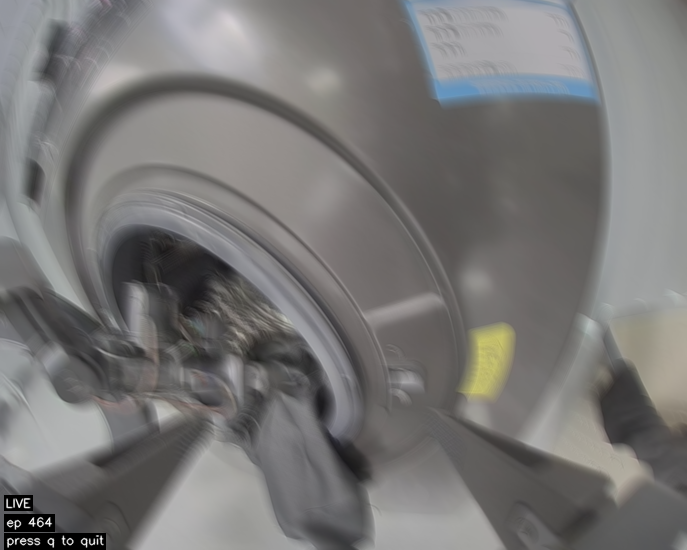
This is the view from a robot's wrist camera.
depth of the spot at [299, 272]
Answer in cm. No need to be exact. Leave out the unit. 12
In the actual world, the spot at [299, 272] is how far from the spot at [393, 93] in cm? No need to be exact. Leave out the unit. 9
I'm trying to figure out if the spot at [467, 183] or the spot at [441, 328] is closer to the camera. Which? spot at [467, 183]
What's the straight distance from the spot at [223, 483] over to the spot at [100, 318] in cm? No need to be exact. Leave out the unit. 50
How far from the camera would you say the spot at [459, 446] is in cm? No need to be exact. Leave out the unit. 7
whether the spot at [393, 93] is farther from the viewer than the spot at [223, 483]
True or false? False
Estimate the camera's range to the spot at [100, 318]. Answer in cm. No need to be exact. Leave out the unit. 24
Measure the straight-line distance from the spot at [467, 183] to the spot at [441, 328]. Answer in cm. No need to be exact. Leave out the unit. 7
